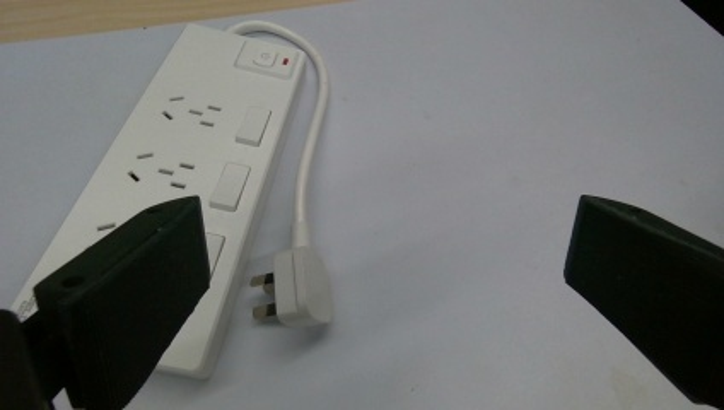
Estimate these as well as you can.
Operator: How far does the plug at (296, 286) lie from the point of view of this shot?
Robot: Approximately 170 millimetres
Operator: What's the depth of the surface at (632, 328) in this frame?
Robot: Approximately 77 millimetres
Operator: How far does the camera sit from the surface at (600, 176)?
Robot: Approximately 286 millimetres
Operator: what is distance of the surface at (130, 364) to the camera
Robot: Approximately 64 millimetres
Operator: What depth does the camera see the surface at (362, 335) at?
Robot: Approximately 198 millimetres
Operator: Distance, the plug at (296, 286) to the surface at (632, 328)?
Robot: Approximately 128 millimetres
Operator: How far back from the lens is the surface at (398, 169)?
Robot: Approximately 253 millimetres
